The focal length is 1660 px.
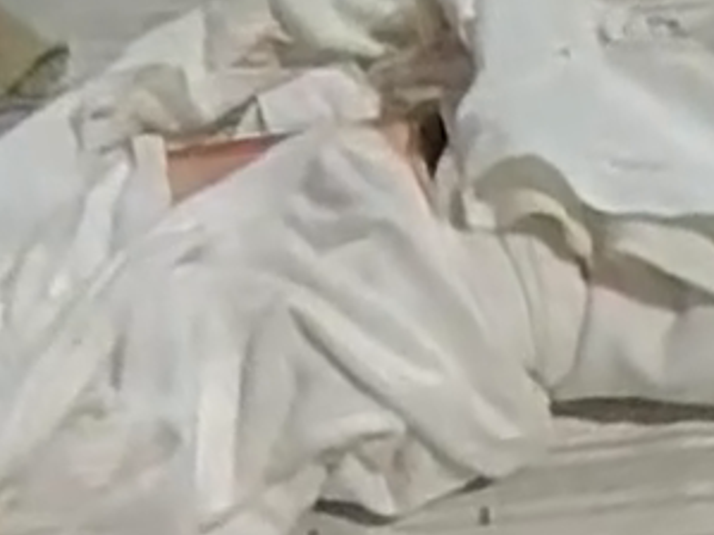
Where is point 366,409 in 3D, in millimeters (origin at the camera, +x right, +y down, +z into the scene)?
(2, 26, 310)

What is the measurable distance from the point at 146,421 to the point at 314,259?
48 millimetres

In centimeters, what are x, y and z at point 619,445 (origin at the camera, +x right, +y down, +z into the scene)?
(5.5, 3.7, 34.8)

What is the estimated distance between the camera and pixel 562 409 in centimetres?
35.1

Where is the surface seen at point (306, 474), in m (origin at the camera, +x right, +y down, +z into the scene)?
(-0.010, 0.040, 0.325)

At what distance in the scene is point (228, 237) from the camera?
1.094 feet

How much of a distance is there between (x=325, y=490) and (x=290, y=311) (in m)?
0.041

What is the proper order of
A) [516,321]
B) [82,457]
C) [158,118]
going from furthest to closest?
1. [158,118]
2. [516,321]
3. [82,457]

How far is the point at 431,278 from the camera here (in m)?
0.328

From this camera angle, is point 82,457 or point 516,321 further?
point 516,321

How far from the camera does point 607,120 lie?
0.328 m

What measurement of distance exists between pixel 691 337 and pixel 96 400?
0.116m

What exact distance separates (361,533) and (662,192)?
91mm

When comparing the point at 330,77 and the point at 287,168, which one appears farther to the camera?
the point at 330,77

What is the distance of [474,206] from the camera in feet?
1.087

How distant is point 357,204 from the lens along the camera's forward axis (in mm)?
332

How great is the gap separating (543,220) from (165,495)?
89 millimetres

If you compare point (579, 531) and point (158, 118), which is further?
point (158, 118)

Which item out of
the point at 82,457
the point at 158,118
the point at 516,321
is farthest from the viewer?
the point at 158,118

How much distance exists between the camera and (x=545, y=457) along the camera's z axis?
343 mm

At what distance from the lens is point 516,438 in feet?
1.055

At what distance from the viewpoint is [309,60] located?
0.403m
